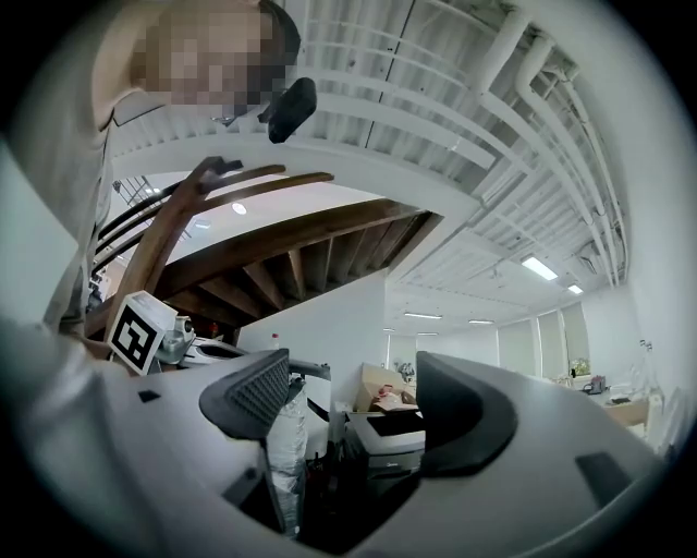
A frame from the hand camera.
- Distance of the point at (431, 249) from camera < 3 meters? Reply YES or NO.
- YES.
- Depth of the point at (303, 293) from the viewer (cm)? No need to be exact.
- 191 centimeters.
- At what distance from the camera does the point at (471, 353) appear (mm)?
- 5044 millimeters.
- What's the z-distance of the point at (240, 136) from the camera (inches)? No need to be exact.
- 32 inches.
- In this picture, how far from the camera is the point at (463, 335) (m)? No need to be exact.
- 5.64 meters.
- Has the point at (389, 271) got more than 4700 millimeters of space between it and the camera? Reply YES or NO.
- NO.
